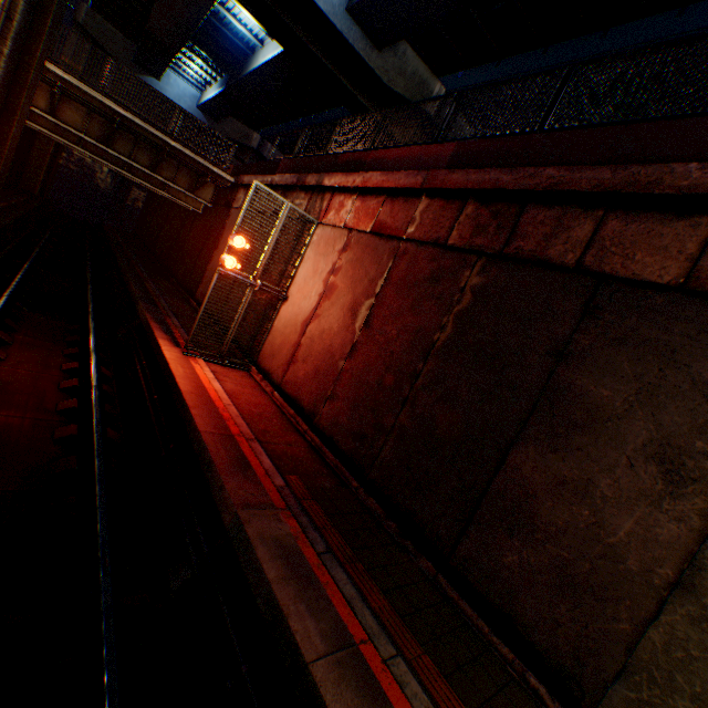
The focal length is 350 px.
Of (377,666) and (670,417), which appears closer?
(377,666)

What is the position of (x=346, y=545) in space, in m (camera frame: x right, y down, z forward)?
(-0.10, 2.69, 4.96)

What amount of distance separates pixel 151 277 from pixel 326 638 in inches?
772

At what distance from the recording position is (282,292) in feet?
34.8

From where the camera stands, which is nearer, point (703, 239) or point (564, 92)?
point (703, 239)

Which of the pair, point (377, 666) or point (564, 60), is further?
point (564, 60)

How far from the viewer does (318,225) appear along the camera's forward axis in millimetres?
10523

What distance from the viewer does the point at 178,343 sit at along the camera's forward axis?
10.2m

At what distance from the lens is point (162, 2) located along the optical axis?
787 inches

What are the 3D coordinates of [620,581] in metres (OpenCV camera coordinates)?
(2.89, 2.47, 3.84)

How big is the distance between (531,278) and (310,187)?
824 centimetres

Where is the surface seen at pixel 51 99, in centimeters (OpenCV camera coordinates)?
(-1199, -1010, 1402)

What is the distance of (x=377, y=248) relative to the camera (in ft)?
27.1

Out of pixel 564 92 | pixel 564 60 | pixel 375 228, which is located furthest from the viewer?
pixel 564 60

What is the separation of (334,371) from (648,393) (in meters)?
5.64

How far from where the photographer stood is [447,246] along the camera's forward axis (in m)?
6.73

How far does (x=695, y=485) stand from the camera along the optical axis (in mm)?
3631

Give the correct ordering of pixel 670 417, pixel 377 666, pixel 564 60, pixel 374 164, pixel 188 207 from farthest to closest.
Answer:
pixel 188 207, pixel 564 60, pixel 374 164, pixel 670 417, pixel 377 666

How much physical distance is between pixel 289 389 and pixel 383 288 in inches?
145

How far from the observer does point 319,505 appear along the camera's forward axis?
5.59 metres

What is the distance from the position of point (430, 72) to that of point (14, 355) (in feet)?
67.4

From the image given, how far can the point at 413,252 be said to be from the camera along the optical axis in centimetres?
737

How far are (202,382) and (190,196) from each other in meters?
13.8
